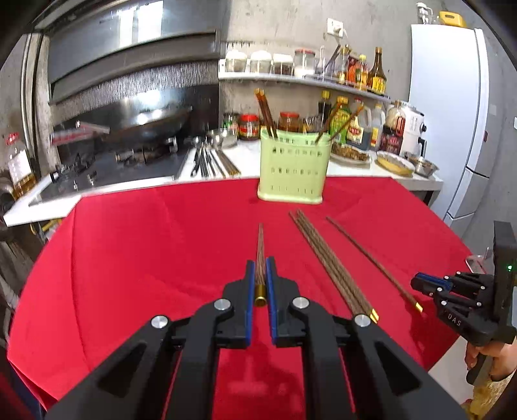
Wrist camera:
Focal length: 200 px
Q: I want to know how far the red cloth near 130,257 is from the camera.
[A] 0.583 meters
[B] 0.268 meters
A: B
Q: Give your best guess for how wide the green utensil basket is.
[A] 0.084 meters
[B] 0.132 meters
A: B
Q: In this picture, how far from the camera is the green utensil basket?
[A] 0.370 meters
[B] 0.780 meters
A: A
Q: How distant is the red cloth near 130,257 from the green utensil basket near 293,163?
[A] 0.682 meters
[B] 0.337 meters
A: B
